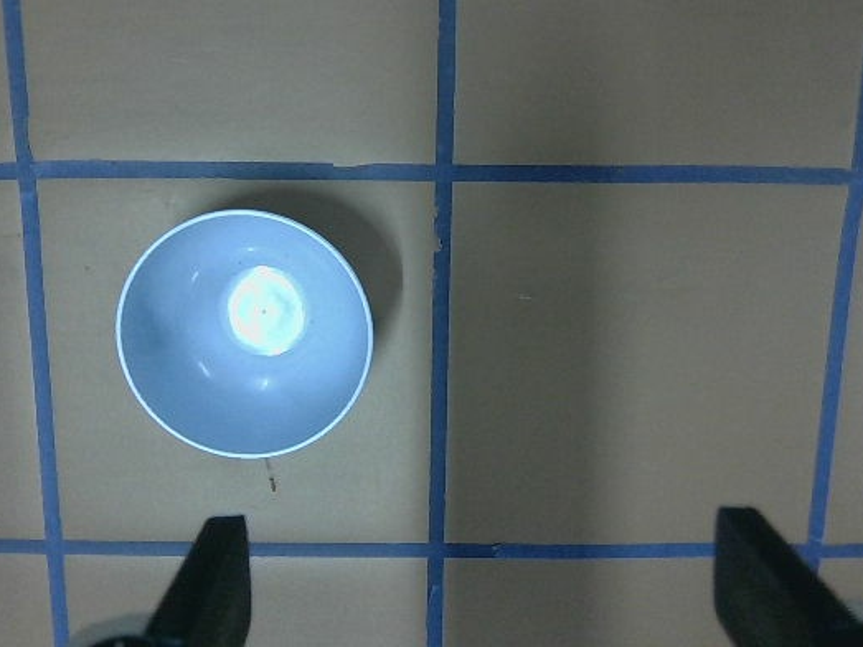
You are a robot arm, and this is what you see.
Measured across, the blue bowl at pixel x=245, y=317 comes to 0.14m.
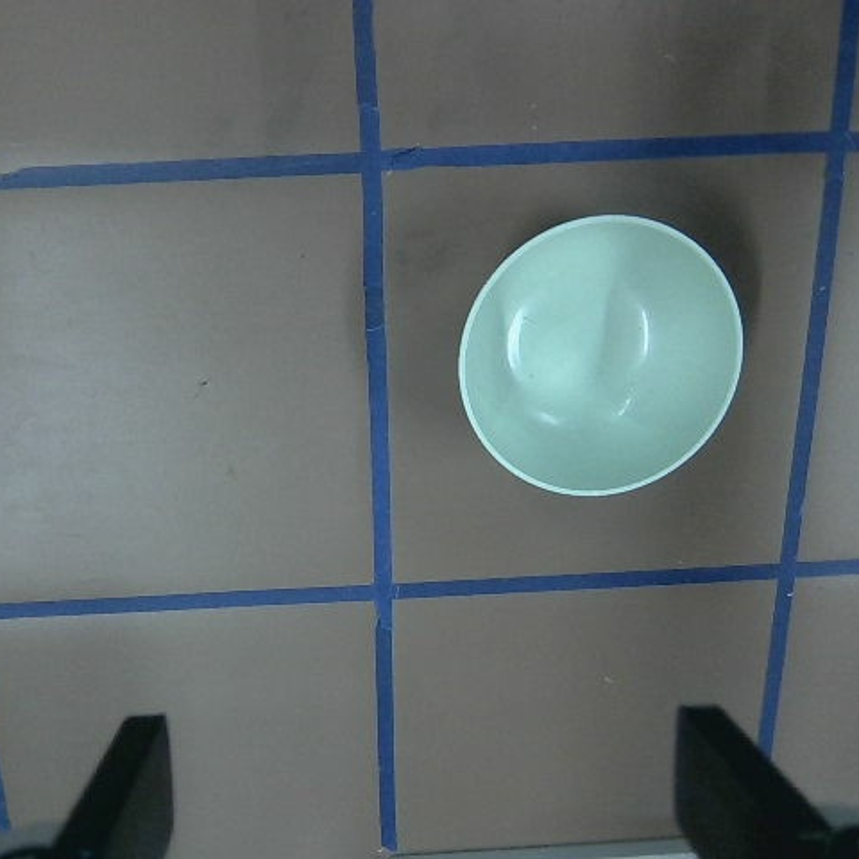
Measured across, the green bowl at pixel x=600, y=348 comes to 0.13m.
